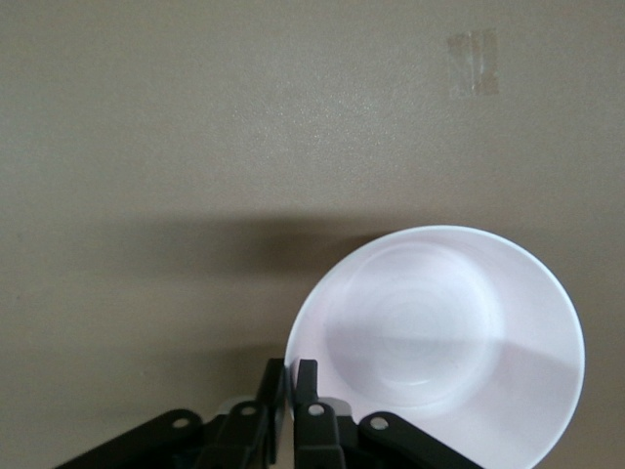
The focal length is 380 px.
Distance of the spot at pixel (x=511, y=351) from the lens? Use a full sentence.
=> The spot at pixel (x=511, y=351) is at a depth of 0.174 metres.
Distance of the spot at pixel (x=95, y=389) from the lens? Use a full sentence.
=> The spot at pixel (x=95, y=389) is at a depth of 0.197 metres.
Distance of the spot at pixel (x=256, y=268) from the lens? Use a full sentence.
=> The spot at pixel (x=256, y=268) is at a depth of 0.186 metres.
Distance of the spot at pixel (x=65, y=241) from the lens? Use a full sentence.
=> The spot at pixel (x=65, y=241) is at a depth of 0.186 metres.
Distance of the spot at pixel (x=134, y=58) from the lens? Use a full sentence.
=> The spot at pixel (x=134, y=58) is at a depth of 0.173 metres.
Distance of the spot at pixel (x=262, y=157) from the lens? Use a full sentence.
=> The spot at pixel (x=262, y=157) is at a depth of 0.179 metres.
